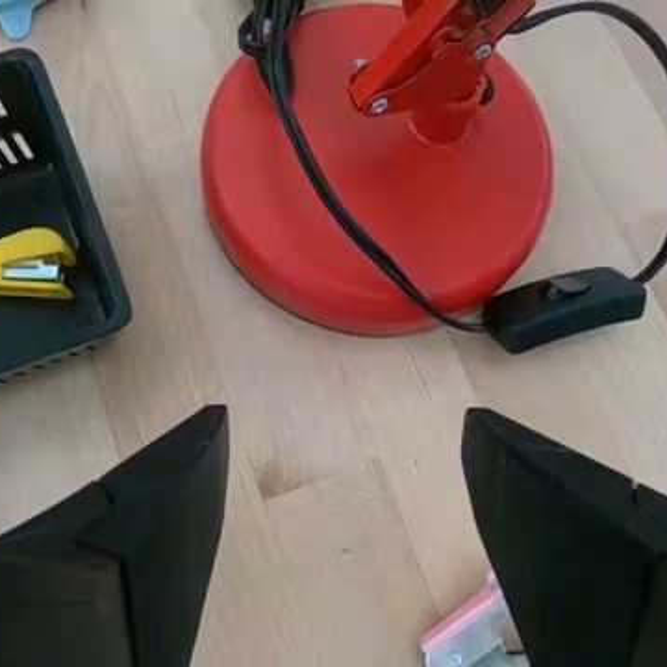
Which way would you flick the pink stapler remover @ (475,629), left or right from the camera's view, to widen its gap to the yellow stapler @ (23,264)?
Right.
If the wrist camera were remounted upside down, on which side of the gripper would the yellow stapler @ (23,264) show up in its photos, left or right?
Right.
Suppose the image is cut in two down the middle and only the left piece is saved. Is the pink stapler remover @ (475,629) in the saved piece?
No.
